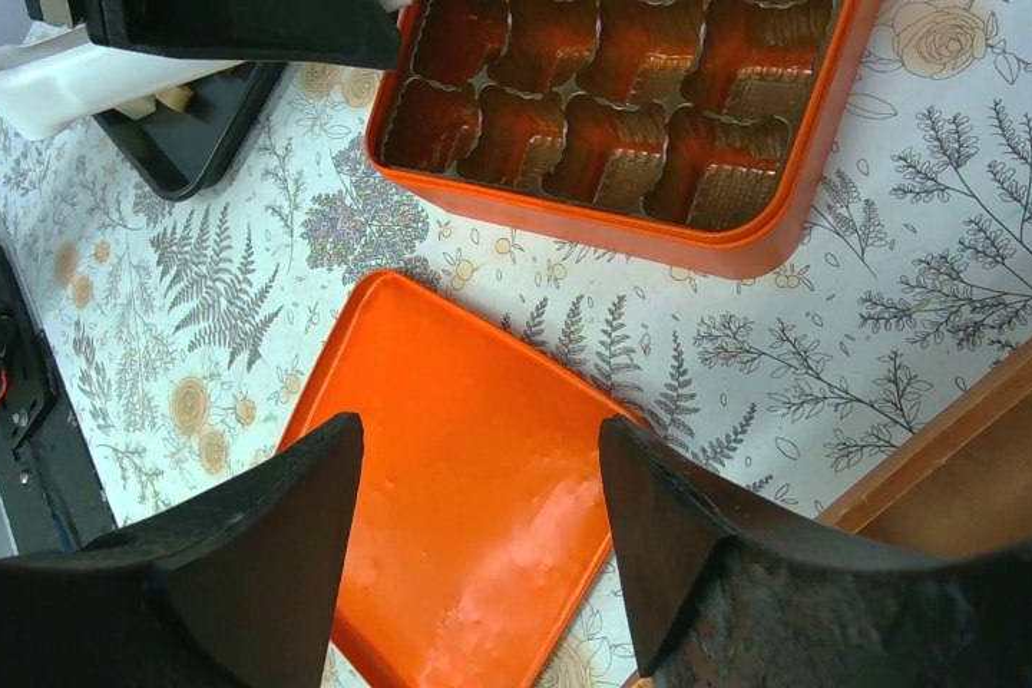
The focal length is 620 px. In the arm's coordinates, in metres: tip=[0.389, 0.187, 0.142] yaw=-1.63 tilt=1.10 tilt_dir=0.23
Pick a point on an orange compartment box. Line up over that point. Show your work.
Orange compartment box: at (694, 86)
Where the gripper would land: (637, 433)
Gap right in the picture ~ 0.038 m
Gap up in the picture ~ 0.131 m
Picture right, in the arm's axes = (cos(yaw), sin(yaw)) = (cos(-1.63), sin(-1.63)) = (-0.059, -0.998)
Picture up, in the arm's axes = (-sin(yaw), cos(yaw)) = (0.998, -0.059)
Move = gap right * picture right + gap up * picture up = 0.038 * (-0.059, -0.998) + 0.131 * (0.998, -0.059) = (0.128, -0.046) m
New position = tip + move = (0.389, 0.187) + (0.128, -0.046) = (0.517, 0.141) m
Length of the move = sqrt(0.128**2 + (-0.046)**2) = 0.136 m
Lined up before the move (within 0.02 m)? 0.136 >= 0.02, so no
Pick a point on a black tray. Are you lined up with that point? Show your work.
Black tray: at (179, 146)
Where the gripper would land: (637, 433)
Gap right in the picture ~ -0.328 m
Gap up in the picture ~ 0.214 m
Picture right, in the arm's axes = (cos(yaw), sin(yaw)) = (cos(-1.63), sin(-1.63)) = (-0.059, -0.998)
Picture up, in the arm's axes = (-sin(yaw), cos(yaw)) = (0.998, -0.059)
Move = gap right * picture right + gap up * picture up = -0.328 * (-0.059, -0.998) + 0.214 * (0.998, -0.059) = (0.233, 0.315) m
New position = tip + move = (0.389, 0.187) + (0.233, 0.315) = (0.622, 0.502) m
Length of the move = sqrt(0.233**2 + 0.315**2) = 0.392 m
Lined up (within 0.02 m)? 0.392 >= 0.02, so no
